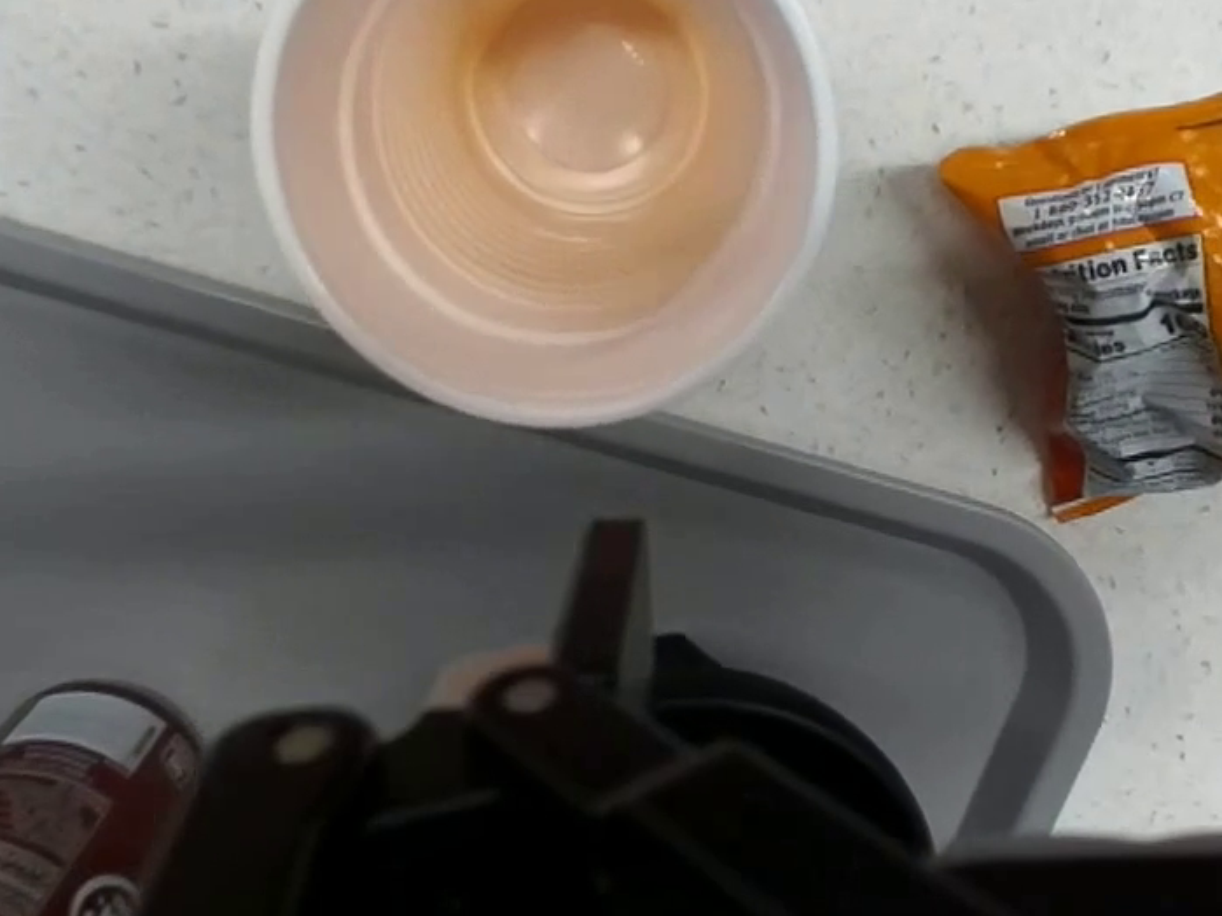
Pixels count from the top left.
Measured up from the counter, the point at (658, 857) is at 253 millimetres.
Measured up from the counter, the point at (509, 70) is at 0 millimetres.
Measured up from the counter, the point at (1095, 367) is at 44 millimetres.
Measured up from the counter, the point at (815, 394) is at 0 millimetres.
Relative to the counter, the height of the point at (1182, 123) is 42 millimetres.
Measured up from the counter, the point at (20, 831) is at 71 millimetres.
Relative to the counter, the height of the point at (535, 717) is 232 millimetres.
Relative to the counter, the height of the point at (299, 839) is 246 millimetres.
